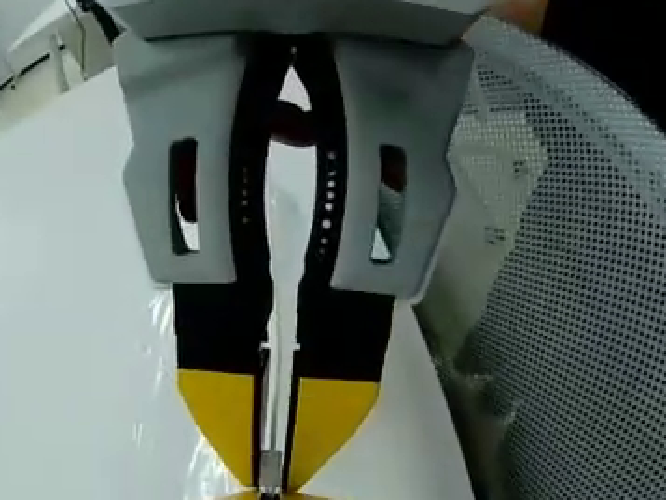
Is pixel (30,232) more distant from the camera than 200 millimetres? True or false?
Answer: true
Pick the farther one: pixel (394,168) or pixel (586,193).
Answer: pixel (586,193)
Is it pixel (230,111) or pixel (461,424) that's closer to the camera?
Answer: pixel (230,111)
